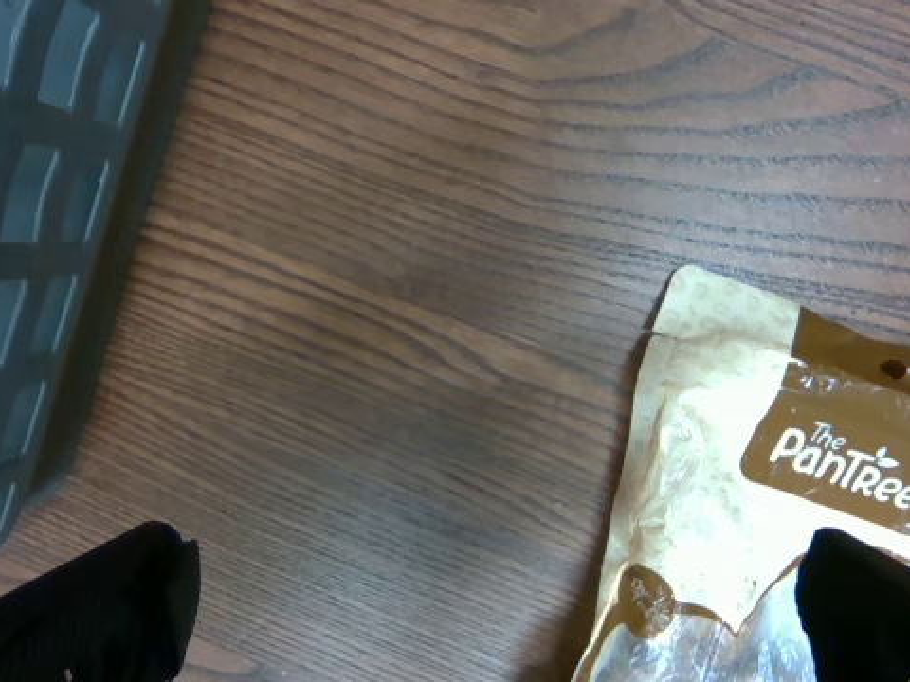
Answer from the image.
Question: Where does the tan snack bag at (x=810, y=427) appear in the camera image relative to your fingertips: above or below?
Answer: above

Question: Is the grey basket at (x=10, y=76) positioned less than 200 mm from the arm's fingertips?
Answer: yes

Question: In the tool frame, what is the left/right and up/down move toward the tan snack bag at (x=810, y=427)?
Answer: right: 11.0 cm, down: 4.3 cm

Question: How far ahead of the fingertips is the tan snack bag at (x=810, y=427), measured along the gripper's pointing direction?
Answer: ~10.1 cm

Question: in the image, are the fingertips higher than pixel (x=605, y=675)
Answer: yes

